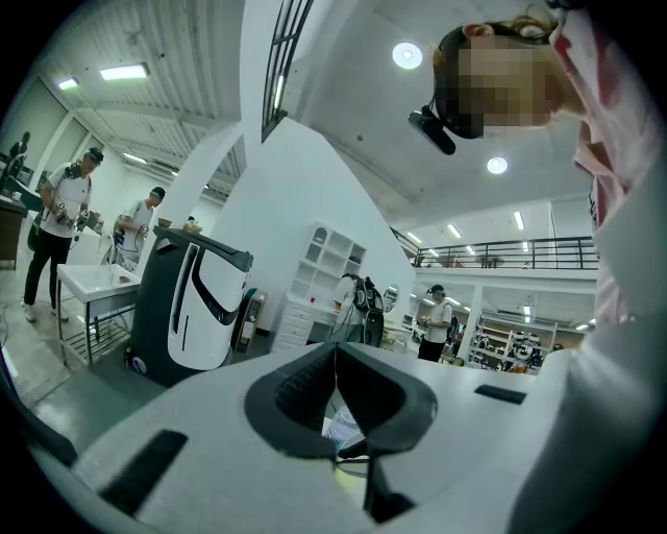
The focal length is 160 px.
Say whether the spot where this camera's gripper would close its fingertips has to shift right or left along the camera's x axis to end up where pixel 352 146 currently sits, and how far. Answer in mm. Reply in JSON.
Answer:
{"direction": "right", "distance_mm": 725}

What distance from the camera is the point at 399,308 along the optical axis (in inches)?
123.83

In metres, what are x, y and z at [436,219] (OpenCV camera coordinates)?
(4.283, -1.891, 5.704)

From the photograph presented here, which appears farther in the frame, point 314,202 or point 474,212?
point 474,212

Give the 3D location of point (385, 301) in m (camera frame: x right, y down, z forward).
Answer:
(1.028, 0.729, 2.965)

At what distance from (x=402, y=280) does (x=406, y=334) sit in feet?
3.684

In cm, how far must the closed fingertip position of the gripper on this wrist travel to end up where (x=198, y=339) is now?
108.9

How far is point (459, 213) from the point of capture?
4969 mm

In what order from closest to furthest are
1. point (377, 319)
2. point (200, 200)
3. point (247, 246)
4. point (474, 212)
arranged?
point (377, 319), point (247, 246), point (200, 200), point (474, 212)

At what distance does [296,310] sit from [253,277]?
2.698 feet

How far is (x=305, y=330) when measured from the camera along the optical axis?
1789mm

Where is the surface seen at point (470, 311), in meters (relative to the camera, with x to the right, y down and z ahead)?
(3.562, 1.201, 3.210)

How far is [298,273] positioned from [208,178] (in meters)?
1.555

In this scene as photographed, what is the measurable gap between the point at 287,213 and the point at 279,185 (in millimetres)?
475

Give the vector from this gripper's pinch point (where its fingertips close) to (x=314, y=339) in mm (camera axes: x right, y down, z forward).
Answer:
(-314, 1168, 2309)

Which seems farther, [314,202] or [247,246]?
[314,202]

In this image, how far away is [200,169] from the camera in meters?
1.044

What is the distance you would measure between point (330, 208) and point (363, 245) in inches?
32.38

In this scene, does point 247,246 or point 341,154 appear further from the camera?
point 341,154

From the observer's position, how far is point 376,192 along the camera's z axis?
21.987 ft

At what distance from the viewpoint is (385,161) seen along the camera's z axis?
5.074 meters

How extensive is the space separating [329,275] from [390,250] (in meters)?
1.459

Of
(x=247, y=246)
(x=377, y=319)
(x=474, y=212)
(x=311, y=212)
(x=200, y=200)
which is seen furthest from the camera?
(x=474, y=212)

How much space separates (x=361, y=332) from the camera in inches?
66.09

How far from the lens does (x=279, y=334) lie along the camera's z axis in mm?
1675

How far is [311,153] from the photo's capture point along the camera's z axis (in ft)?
7.881

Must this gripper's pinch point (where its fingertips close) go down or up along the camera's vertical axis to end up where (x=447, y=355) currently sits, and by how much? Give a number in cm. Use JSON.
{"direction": "down", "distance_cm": 267.2}
